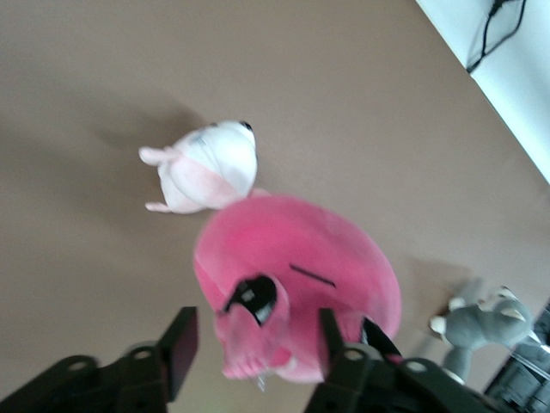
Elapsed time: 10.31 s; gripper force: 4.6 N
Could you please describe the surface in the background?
A plain, beige-brown surface
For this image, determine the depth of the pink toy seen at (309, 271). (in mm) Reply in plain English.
Looks like 185 mm.
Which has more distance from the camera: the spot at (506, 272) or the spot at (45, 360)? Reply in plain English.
The more distant is the spot at (506, 272).
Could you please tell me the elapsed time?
10.31 s
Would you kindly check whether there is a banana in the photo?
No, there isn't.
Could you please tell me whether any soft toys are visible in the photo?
Yes, there are.
